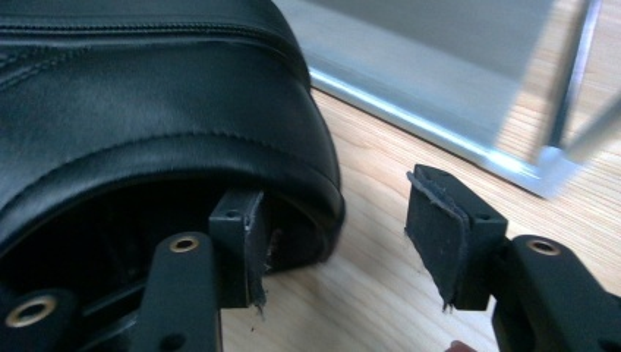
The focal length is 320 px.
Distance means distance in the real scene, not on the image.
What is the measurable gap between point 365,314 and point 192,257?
0.087 metres

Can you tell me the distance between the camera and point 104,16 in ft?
0.318

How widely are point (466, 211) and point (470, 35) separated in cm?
21.3

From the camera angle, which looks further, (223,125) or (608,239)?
(608,239)

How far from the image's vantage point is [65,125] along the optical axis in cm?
8.1

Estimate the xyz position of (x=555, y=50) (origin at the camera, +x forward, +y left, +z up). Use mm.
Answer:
(229, -178, 91)

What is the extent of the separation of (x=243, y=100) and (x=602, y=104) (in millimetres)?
228

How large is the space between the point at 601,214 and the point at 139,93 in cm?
20.6

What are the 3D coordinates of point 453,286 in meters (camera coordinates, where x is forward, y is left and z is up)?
(0.076, -0.034, -0.027)

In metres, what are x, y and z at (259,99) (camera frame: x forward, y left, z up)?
(0.100, 0.016, 0.024)

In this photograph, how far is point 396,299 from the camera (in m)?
0.130

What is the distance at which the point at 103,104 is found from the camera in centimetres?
8.5

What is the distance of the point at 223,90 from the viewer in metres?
0.096

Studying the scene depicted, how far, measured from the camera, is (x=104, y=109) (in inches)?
3.33

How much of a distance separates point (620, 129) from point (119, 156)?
6.78 inches

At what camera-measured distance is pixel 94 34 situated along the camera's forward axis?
95 mm

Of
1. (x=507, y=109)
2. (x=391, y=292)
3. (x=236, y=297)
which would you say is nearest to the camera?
(x=236, y=297)

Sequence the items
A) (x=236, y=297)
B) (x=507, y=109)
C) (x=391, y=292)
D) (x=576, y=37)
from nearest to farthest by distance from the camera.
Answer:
(x=236, y=297), (x=391, y=292), (x=507, y=109), (x=576, y=37)

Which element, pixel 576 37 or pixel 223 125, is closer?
pixel 223 125

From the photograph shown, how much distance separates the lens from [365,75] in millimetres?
202

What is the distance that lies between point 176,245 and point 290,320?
0.073 metres

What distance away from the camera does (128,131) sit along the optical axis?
0.270 feet

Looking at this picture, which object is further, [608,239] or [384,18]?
[384,18]
